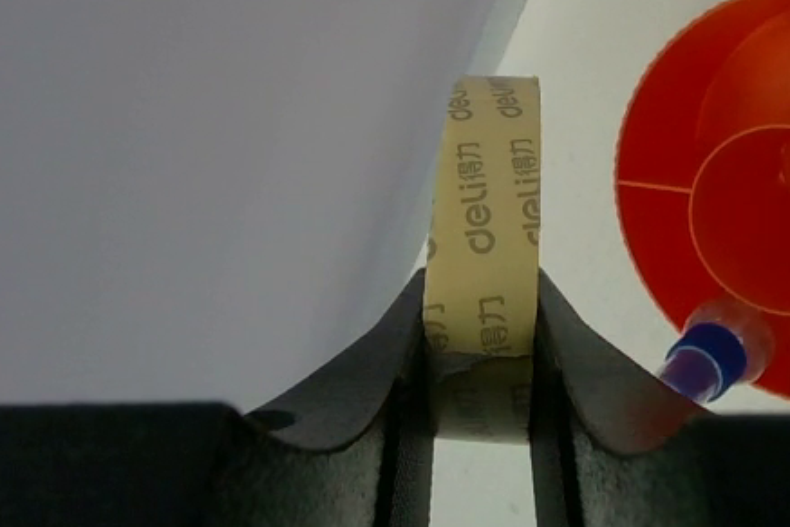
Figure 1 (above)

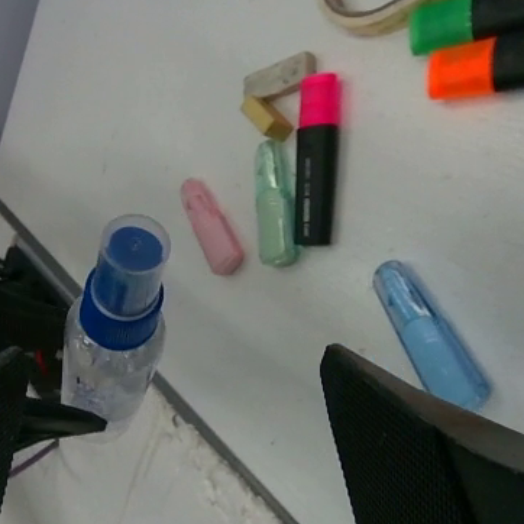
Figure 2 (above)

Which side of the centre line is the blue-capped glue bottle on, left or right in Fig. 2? left
